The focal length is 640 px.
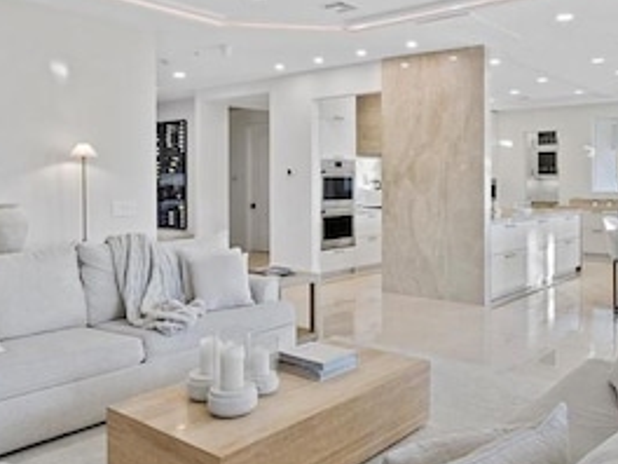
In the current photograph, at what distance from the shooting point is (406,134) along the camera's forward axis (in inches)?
278

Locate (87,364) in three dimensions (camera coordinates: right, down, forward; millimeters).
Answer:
(-1100, 659, 3575)

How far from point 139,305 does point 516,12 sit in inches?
142

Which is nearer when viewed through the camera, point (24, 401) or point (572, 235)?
point (24, 401)

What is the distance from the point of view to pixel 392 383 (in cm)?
307

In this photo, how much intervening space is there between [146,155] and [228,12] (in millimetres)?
1546

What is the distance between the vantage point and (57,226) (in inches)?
221

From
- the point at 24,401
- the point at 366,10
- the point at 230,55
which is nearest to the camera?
the point at 24,401

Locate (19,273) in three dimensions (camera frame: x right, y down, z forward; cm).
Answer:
(-161, 21, 398)

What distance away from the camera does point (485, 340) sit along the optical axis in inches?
200

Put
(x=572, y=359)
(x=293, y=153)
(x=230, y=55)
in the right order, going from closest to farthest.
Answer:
(x=572, y=359) → (x=230, y=55) → (x=293, y=153)

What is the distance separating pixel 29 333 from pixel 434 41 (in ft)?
14.0

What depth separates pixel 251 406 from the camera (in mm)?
2714

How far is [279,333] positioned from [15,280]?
62.9 inches

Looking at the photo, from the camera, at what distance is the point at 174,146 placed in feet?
36.5

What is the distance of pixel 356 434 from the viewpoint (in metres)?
2.89

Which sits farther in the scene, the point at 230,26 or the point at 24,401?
the point at 230,26

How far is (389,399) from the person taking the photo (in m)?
3.06

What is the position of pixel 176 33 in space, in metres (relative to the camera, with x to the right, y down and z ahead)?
(-1.21, -1.90, 6.14)

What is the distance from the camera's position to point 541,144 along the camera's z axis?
35.4ft

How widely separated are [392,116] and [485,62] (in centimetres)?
134

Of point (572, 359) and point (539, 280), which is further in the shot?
point (539, 280)

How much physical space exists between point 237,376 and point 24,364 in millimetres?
1292
